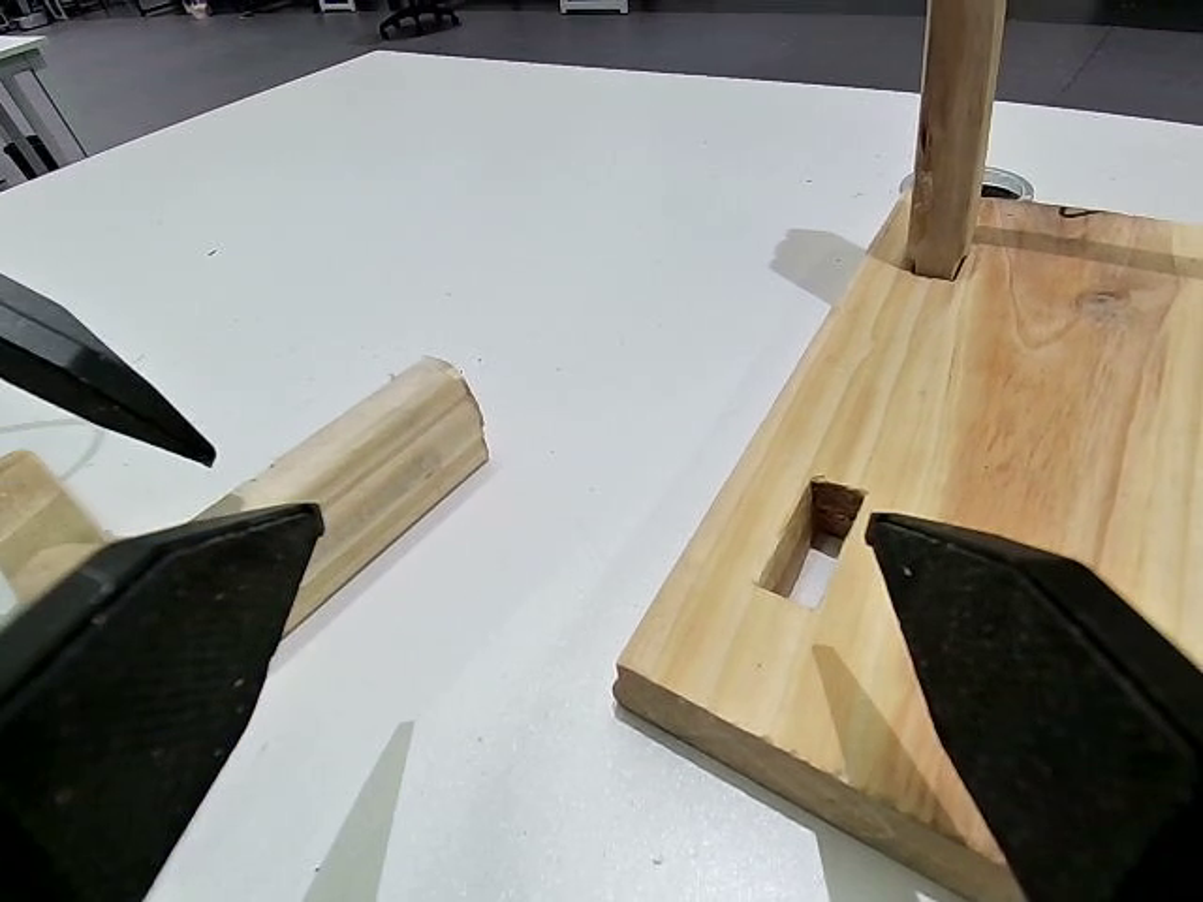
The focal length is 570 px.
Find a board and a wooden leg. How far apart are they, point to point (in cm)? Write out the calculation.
Board: pixel (1017, 399), depth ≈ 15.3 cm
Wooden leg: pixel (963, 27), depth ≈ 15.1 cm
Gap in the image plane ≈ 10.1 cm
Depth gap = 15.3 - 15.1 = 0.2 cm
Total distance = √(gap in the image plane² + depth gap²) = √(10.1² + 0.2²) = 10.1 cm
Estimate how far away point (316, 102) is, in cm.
53.3
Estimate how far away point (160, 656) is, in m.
0.06
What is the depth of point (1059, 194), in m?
0.27
